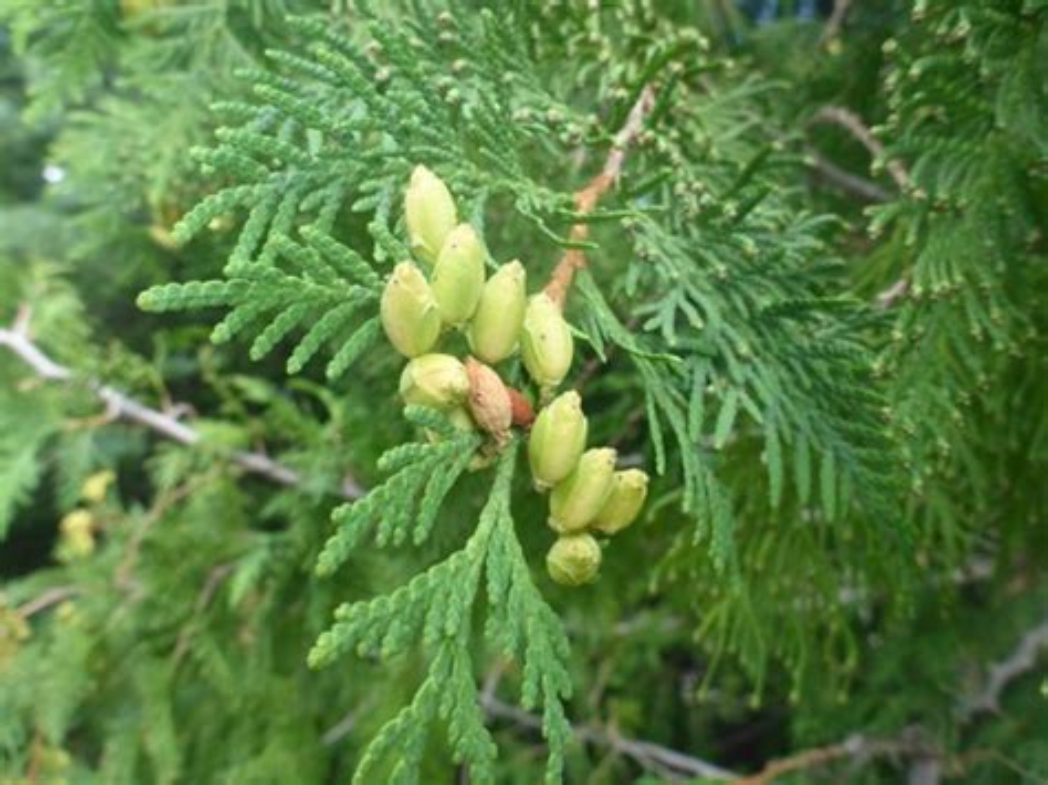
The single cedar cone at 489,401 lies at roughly 0.16m from the camera.
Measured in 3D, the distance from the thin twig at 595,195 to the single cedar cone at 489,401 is 0.04m.
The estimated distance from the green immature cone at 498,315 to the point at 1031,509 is 0.11m.
